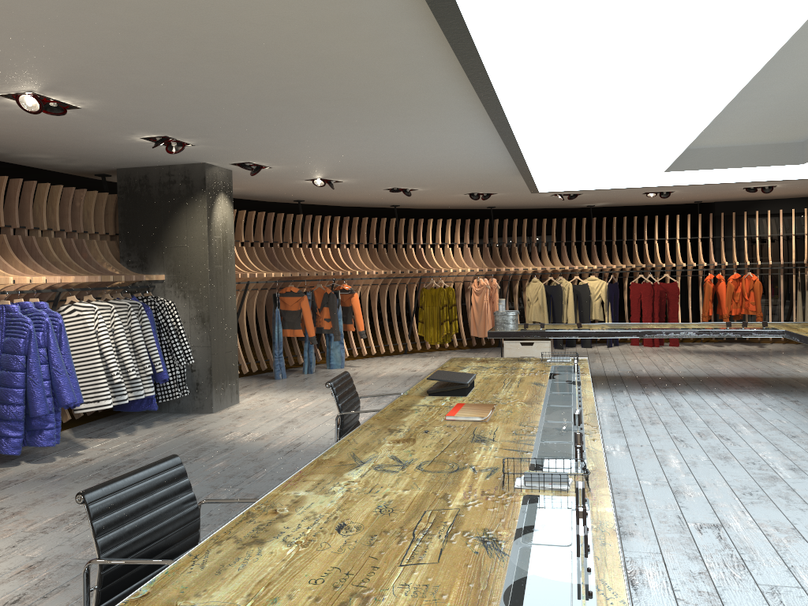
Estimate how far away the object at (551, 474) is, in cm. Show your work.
Opposite edges: (502, 471), (589, 474)
Actual span ≈ 30.8 cm
Span in pixels = √((589 − 502)² + (474 − 471)²) = 87 px
Focal length ≈ 700 px
Distance = focal length × actual span ÷ span in pixels = 700 × 30.8 ÷ 87 = 247.8 cm
